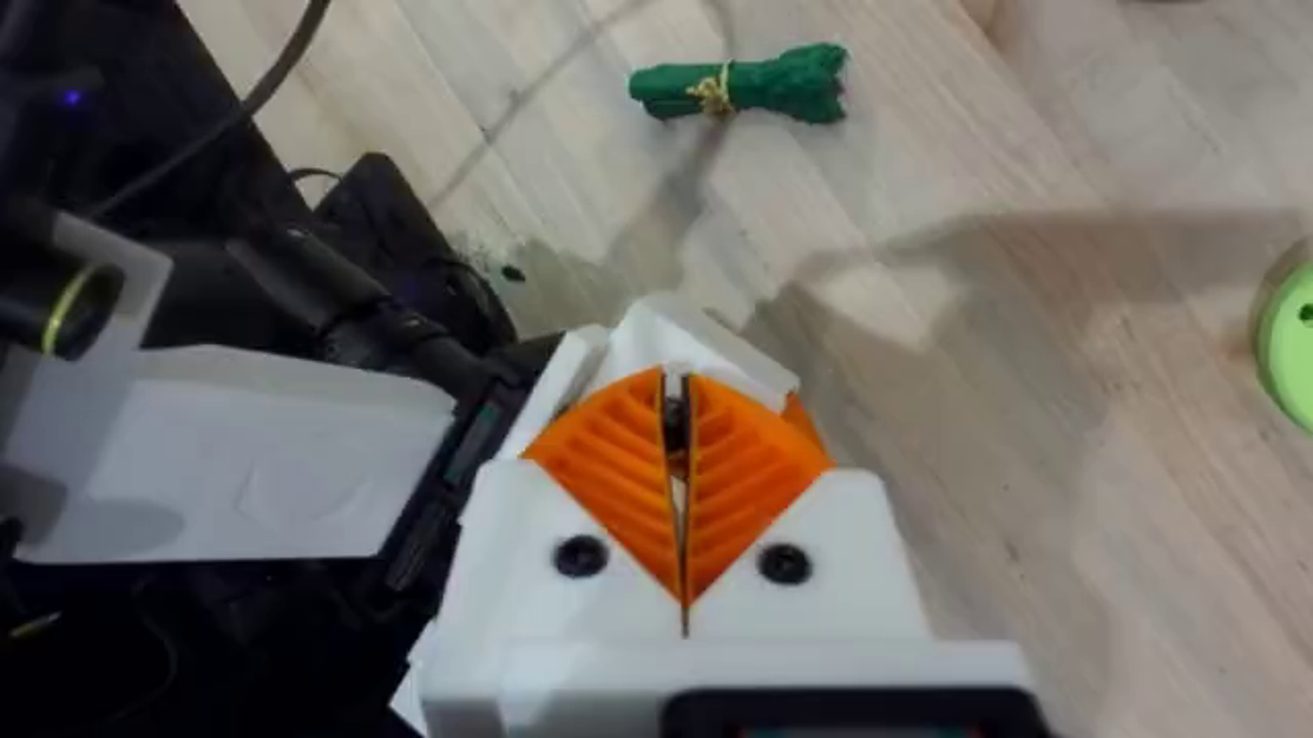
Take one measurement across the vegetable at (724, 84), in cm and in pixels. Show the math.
Real span ≈ 10.1 cm
Opposite edges: (626, 84), (842, 84)
Span in pixels = 842 − 626 = 216 px
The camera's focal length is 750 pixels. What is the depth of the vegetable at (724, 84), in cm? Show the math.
Depth = focal length × real span / span in pixels = 750 × 10.1 / 216 = 35.1 cm
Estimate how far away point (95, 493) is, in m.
0.18
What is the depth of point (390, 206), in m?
0.44
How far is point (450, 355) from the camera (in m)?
0.24
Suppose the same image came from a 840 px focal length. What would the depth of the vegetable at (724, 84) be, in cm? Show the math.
Depth = focal length × real span / span in pixels = 840 × 10.1 / 216 = 39.3 cm
